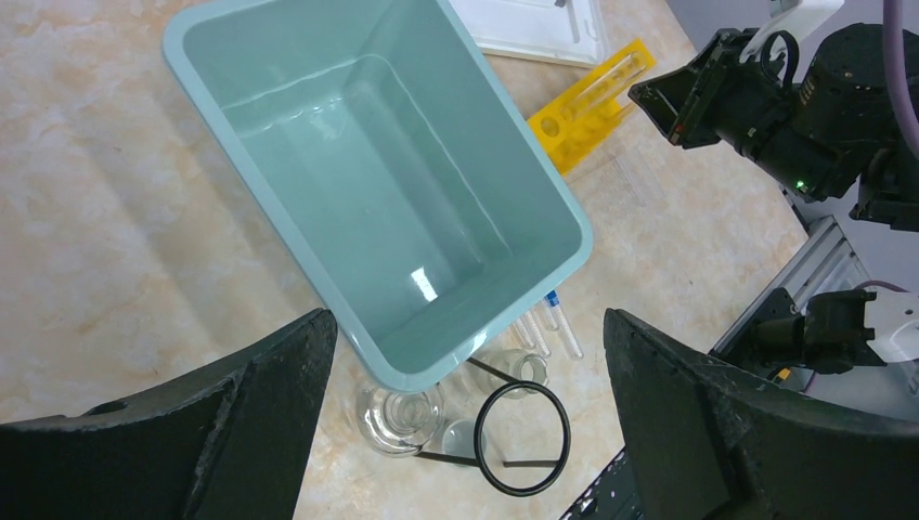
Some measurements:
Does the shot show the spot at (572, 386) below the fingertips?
yes

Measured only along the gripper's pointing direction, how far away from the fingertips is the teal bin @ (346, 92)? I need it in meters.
roughly 0.358 meters

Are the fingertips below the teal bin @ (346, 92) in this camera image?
yes

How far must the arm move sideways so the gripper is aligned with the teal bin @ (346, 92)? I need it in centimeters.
12.5 centimeters left

